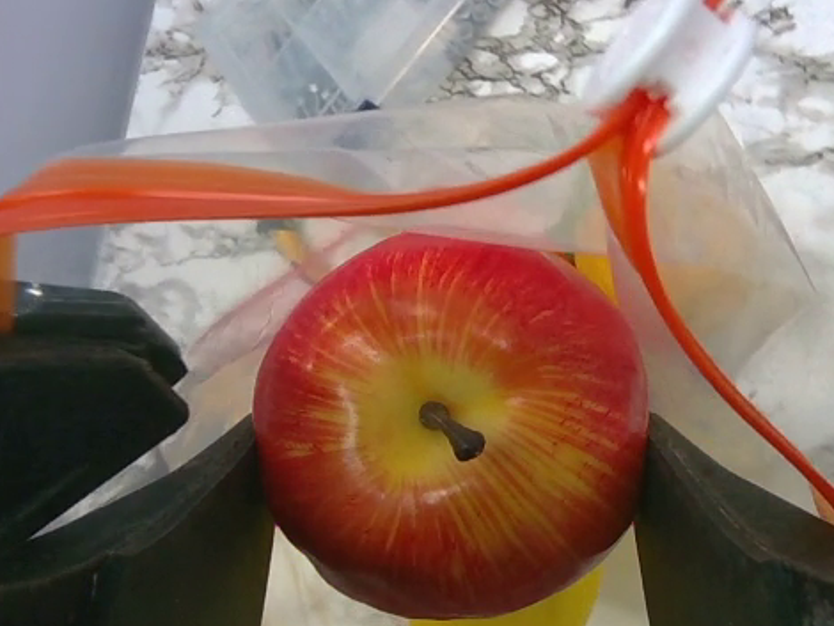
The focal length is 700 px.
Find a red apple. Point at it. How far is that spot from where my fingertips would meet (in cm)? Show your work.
Where the fingertips would meet: at (462, 433), depth: about 14.9 cm
Red apple: at (453, 391), depth: about 11.6 cm
Forward = object depth - fingertip depth = 11.6 - 14.9 = -3.3 cm
Right of the fingertips: about 0.0 cm
Down from the fingertips: about -1.1 cm
Distance = sqrt(forward^2 + right^2 + down^2) = sqrt((-3.3)^2 + 0.0^2 + (-1.1)^2) = 3.5 cm
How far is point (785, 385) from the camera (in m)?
0.27
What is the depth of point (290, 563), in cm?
38.0
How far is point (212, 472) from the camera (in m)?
0.11
